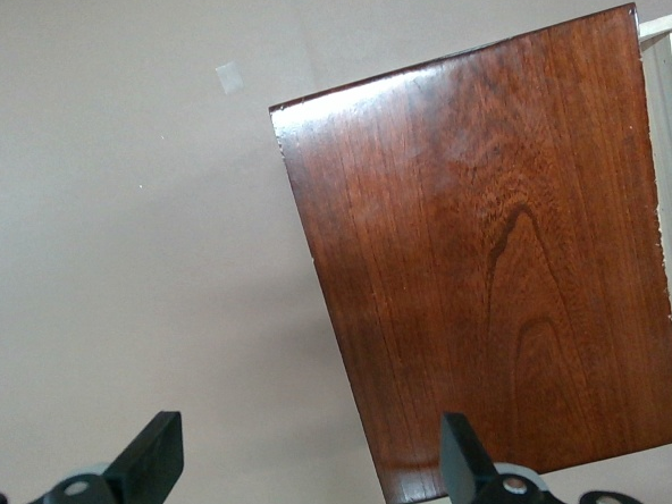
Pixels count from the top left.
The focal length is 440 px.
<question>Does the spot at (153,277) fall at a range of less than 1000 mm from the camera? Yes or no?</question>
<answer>yes</answer>
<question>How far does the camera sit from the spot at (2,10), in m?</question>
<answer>0.494 m</answer>
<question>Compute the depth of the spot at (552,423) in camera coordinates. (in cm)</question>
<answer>35.4 cm</answer>
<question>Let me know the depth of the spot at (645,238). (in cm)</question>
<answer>32.3 cm</answer>
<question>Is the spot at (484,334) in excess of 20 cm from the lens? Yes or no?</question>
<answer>yes</answer>
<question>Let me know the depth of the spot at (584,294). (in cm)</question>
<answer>33.2 cm</answer>
